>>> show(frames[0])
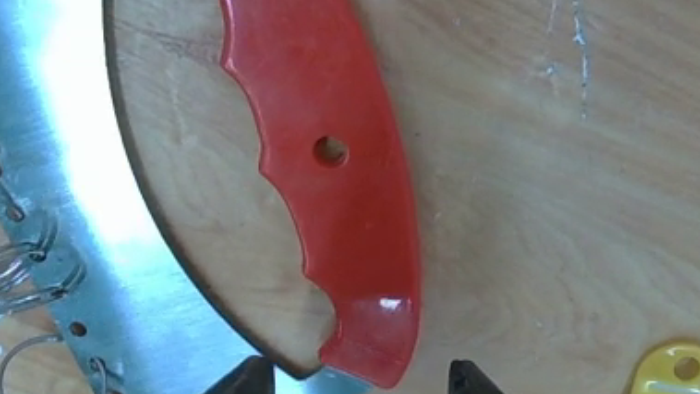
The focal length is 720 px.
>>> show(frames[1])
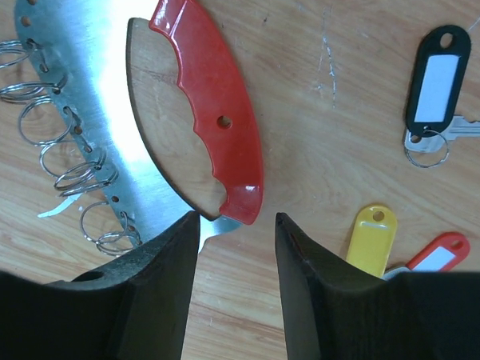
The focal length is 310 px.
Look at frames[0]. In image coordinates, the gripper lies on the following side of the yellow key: left.
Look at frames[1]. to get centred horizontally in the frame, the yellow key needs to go left.
